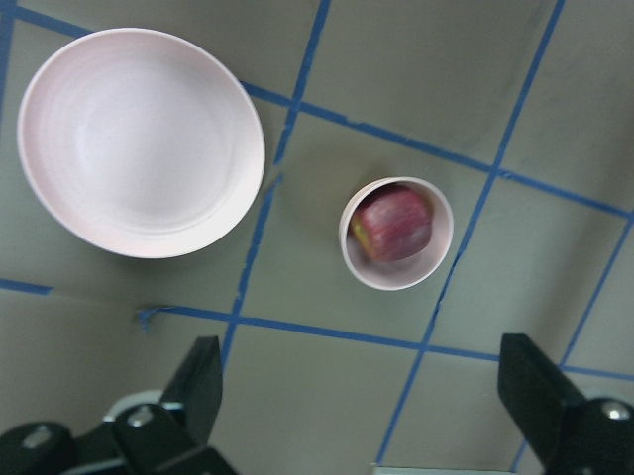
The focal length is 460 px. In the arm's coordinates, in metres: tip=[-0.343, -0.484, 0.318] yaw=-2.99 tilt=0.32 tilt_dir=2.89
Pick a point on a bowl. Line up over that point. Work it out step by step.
Bowl: pixel (397, 274)
Going straight down, the gripper lands at: (249, 178)
Offset right in the image ≈ 0.145 m
Offset up in the image ≈ -0.110 m
Image right, in the arm's axes = (cos(yaw), sin(yaw)) = (cos(-2.99), sin(-2.99)) = (-0.989, -0.151)
Image up, in the arm's axes = (-sin(yaw), cos(yaw)) = (0.151, -0.989)
Move = offset right × image right + offset up × image up = 0.145 × (-0.989, -0.151) + (-0.110) × (0.151, -0.989) = (-0.160, 0.087) m
New position = tip + move = (-0.343, -0.484) + (-0.160, 0.087) = (-0.503, -0.397) m
Distance to move = √((-0.160)² + 0.087²) = 0.182 m
Lined up to begin with (within 0.02 m)? 0.182 ≥ 0.02, so no
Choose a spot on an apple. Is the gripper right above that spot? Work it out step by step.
Apple: pixel (390, 223)
Going straight down, the gripper lands at: (249, 178)
Offset right in the image ≈ 0.123 m
Offset up in the image ≈ -0.043 m
Image right, in the arm's axes = (cos(yaw), sin(yaw)) = (cos(-2.99), sin(-2.99)) = (-0.989, -0.151)
Image up, in the arm's axes = (-sin(yaw), cos(yaw)) = (0.151, -0.989)
Move = offset right × image right + offset up × image up = 0.123 × (-0.989, -0.151) + (-0.043) × (0.151, -0.989) = (-0.128, 0.024) m
New position = tip + move = (-0.343, -0.484) + (-0.128, 0.024) = (-0.471, -0.460) m
Distance to move = √((-0.128)² + 0.024²) = 0.130 m
Lined up (within 0.02 m)? 0.130 ≥ 0.02, so no
